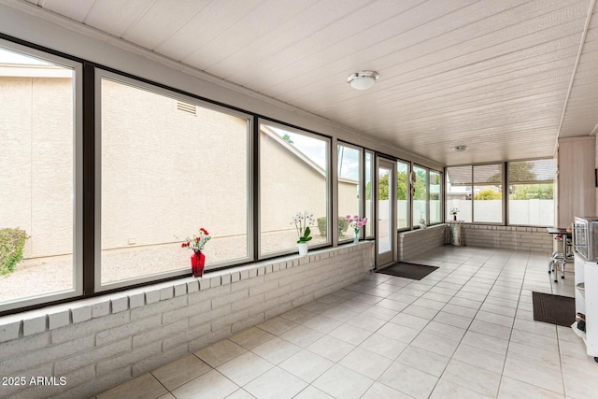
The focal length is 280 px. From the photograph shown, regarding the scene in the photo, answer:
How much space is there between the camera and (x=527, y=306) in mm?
3418

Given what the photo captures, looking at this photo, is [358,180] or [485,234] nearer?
[358,180]

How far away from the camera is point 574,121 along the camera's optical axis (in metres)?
3.82

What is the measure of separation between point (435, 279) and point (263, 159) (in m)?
3.46

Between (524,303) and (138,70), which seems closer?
(138,70)

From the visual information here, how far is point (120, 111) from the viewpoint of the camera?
2.16 m

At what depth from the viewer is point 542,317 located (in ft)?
10.2

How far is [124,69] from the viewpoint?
83.7 inches

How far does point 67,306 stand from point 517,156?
29.0 ft

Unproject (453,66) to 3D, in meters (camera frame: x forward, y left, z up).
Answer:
(2.36, -1.30, 1.12)

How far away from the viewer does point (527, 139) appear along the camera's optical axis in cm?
505

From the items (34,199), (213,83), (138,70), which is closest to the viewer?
(34,199)

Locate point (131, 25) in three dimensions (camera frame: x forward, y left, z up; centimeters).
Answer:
(186, 111, 115)

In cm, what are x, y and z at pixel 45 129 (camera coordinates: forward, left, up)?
(184, 166, 46)

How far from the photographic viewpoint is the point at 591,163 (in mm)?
4594

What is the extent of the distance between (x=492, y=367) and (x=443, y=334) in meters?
0.56

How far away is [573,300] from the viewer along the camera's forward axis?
11.9 ft

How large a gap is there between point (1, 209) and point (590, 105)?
5.43m

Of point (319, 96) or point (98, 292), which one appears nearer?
point (98, 292)

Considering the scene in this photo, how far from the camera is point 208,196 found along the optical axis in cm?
274

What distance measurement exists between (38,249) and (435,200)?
339 inches

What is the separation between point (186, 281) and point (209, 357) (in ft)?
2.12

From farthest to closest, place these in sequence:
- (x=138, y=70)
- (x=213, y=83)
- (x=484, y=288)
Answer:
(x=484, y=288)
(x=213, y=83)
(x=138, y=70)
